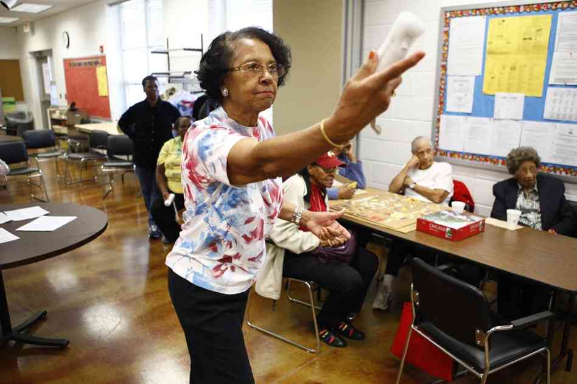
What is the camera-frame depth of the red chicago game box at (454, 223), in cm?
239.8
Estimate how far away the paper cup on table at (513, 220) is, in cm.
251.8
